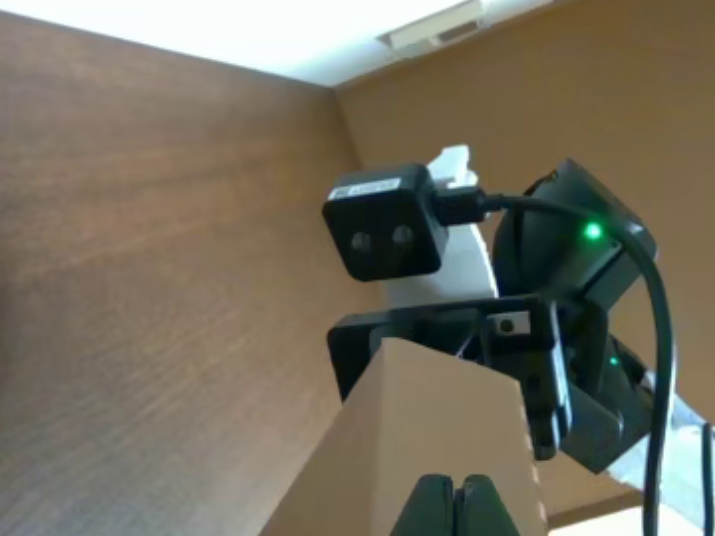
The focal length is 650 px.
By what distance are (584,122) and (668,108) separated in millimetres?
126

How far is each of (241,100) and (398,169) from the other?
437mm

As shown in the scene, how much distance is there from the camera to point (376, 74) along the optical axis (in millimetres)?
965

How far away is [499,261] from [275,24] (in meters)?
0.37

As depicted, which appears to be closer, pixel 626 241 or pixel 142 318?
pixel 626 241

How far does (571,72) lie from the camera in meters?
0.92

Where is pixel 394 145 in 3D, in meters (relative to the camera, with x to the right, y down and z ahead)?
(0.059, -0.184, 0.981)

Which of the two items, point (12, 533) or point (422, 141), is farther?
point (422, 141)

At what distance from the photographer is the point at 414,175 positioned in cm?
25.7

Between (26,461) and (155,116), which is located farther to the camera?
(155,116)

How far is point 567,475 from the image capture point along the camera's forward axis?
1.01 metres

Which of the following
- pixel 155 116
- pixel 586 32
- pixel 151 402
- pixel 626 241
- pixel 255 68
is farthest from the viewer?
pixel 586 32

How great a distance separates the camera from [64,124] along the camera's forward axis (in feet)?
1.35

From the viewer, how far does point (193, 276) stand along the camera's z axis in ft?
1.58

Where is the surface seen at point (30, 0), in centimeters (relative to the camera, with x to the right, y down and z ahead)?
(-18.2, -15.1, 39.9)

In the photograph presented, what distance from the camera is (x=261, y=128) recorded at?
2.255 feet

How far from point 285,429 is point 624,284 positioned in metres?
0.30

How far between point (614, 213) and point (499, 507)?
0.26m

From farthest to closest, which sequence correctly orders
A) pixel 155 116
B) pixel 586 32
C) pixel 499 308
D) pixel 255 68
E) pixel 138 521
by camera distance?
pixel 586 32
pixel 255 68
pixel 155 116
pixel 138 521
pixel 499 308

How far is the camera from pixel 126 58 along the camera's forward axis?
1.627 ft

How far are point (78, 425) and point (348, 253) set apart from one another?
0.566ft

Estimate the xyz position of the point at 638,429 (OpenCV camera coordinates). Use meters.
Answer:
(0.161, 0.093, 0.348)

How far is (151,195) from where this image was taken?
18.41 inches
